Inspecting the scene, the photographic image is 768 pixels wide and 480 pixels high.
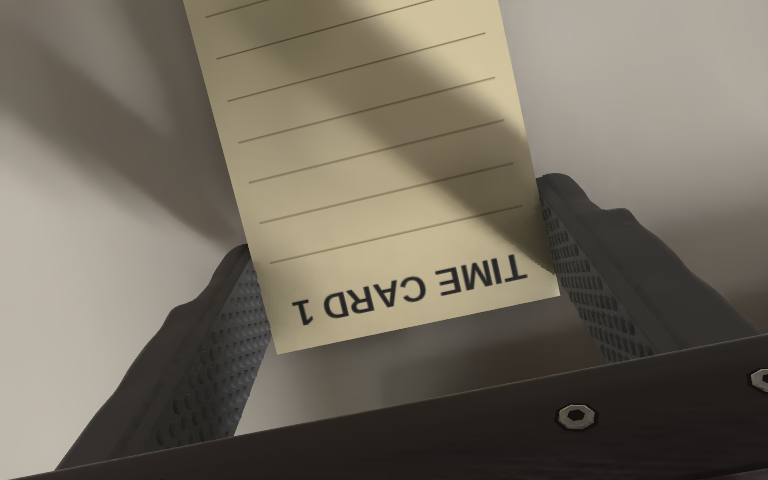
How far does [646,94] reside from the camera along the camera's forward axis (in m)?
0.199

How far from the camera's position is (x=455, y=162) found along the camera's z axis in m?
0.165

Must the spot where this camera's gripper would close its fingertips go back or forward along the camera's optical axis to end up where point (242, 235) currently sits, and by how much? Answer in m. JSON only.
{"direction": "forward", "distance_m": 0.033}

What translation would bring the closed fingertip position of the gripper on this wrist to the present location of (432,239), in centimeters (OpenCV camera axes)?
(0.9, -0.2, -1.7)

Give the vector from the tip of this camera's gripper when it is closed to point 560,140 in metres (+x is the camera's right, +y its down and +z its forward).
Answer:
(0.055, -0.036, 0.018)

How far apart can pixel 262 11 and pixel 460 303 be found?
9.9cm

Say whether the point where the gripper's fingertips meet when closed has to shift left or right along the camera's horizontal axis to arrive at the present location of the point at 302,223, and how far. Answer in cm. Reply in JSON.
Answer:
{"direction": "left", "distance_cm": 2.9}

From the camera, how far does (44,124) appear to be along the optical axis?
0.220 meters

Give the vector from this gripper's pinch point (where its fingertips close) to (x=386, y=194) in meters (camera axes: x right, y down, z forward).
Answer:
(-0.004, -0.015, -0.018)

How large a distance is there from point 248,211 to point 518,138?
79mm

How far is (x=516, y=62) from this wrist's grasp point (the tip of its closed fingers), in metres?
0.075

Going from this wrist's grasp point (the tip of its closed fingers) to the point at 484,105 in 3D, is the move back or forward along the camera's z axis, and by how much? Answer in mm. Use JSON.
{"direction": "back", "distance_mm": 23}

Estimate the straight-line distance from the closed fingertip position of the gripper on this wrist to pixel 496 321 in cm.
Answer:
5.3

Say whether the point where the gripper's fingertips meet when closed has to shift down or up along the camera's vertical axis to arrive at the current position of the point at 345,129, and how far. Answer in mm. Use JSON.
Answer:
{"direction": "up", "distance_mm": 33}

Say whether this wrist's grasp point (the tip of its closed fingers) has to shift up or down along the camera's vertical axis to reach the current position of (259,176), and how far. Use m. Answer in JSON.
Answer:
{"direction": "up", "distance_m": 0.020}

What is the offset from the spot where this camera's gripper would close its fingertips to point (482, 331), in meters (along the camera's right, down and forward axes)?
(0.030, 0.031, 0.029)

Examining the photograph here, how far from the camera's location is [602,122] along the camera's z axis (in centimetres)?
20.2

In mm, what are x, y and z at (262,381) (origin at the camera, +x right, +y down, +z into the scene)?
(-46, 54, 225)

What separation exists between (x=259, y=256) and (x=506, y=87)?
8.4cm

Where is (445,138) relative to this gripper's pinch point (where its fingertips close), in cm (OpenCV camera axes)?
(1.2, -3.0, -2.1)
